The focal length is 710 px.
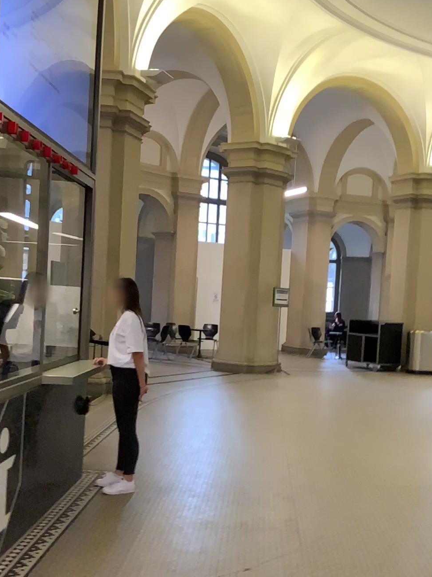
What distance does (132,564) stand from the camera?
398cm

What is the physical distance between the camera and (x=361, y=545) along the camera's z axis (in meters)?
4.40

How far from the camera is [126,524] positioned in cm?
461

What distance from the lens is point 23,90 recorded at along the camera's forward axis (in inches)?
165
